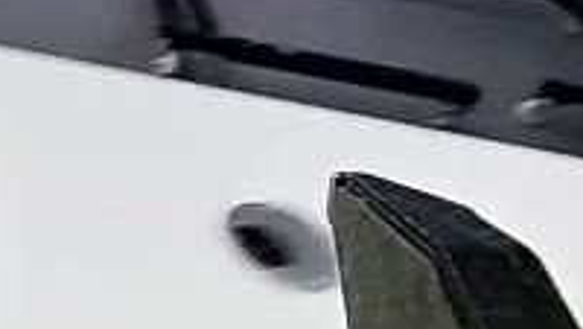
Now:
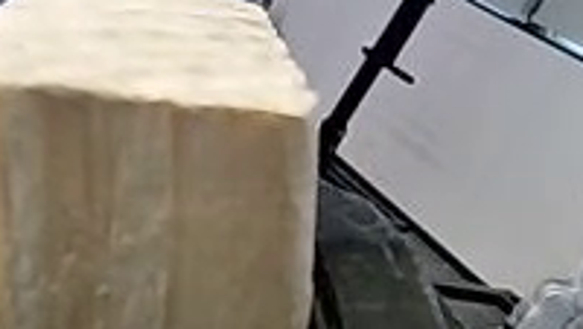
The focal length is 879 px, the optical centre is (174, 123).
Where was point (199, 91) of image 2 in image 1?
moved
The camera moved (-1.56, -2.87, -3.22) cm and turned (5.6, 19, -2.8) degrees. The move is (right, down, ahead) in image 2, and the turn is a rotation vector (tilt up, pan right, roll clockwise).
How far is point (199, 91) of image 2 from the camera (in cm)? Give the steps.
Match in image 1: it moved, so can't triangulate
Estimated depth ≈ 6.1 cm
